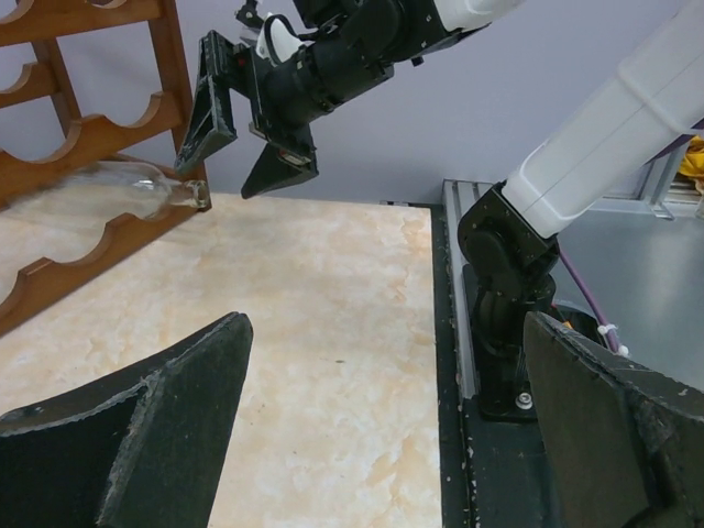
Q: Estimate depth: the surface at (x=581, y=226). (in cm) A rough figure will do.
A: Looks like 61 cm.
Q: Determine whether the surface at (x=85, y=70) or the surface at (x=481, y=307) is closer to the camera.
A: the surface at (x=481, y=307)
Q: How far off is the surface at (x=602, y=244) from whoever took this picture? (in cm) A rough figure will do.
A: The camera is 58 cm from the surface at (x=602, y=244).
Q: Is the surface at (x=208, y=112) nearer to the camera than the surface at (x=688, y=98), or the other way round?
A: That would be the surface at (x=688, y=98).
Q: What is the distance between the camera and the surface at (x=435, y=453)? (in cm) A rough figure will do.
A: Around 35 cm.
